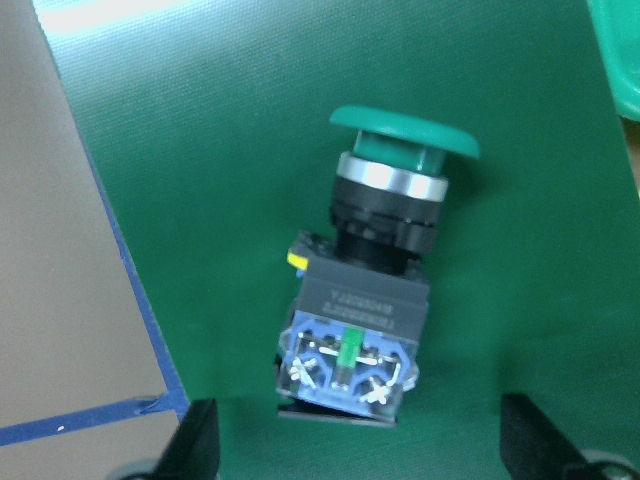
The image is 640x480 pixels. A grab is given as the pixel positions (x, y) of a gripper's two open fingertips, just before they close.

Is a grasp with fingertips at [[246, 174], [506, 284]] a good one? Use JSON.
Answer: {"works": true}

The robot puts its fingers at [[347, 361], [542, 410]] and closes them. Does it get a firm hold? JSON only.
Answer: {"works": false, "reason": "finger_hits_object"}

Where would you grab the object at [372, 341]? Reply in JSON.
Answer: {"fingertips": [[256, 245], [457, 296]]}

